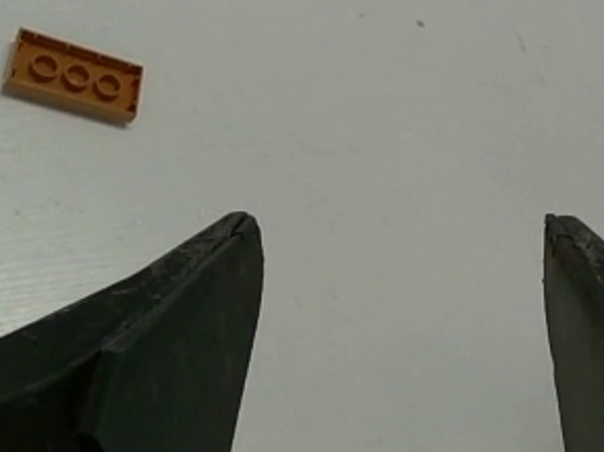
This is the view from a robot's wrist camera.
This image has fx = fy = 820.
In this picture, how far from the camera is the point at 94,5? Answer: around 0.465 metres
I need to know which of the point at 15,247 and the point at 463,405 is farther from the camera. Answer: the point at 463,405
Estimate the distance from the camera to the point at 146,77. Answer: around 0.466 metres
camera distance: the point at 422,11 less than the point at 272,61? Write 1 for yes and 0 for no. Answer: 0
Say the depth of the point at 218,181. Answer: around 0.467 metres
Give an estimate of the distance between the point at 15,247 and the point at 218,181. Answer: around 0.113 metres
